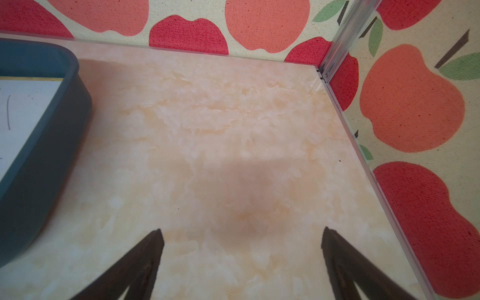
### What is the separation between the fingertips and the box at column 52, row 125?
8.6 in

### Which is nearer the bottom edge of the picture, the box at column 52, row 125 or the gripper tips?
the gripper tips

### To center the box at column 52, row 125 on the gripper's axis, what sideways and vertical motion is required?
left 7.6 in, up 1.2 in

